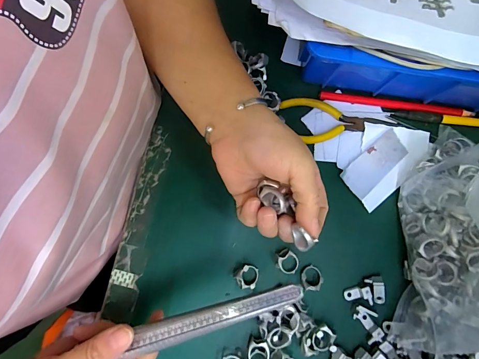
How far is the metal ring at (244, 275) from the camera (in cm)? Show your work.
Opposite edges: (246, 263), (246, 289)
Actual size parallel to the image plane ≈ 2.4 cm
Size in pixels = 289 - 263 = 26 px
Focal length ≈ 310 px
Depth = focal length * actual size / size in pixels = 310 * 2.4 / 26 = 28.6 cm
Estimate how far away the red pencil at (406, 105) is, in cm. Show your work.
Opposite edges: (319, 94), (474, 114)
Actual size parallel to the image plane ≈ 16.5 cm
Size in pixels = sqrt((474 - 319)^2 + (114 - 94)^2) = 156 px
Depth = focal length * actual size / size in pixels = 310 * 16.5 / 156 = 32.8 cm
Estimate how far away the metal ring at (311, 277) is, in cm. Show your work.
Opposite edges: (311, 264), (311, 290)
Actual size parallel to the image plane ≈ 2.5 cm
Size in pixels = 290 - 264 = 26 px
Depth = focal length * actual size / size in pixels = 310 * 2.5 / 26 = 29.8 cm
